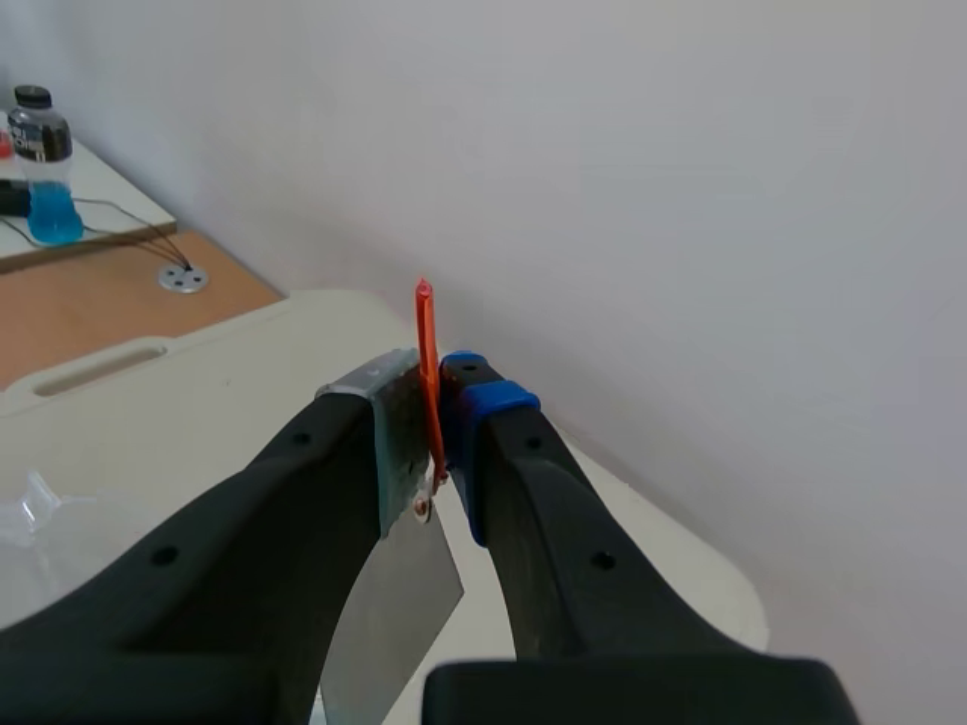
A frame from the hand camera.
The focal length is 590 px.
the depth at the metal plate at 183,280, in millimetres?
928 millimetres
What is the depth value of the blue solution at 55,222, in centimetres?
88.9 centimetres
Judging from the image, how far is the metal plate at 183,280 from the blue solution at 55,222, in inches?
7.9 inches
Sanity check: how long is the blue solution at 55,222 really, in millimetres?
93 millimetres
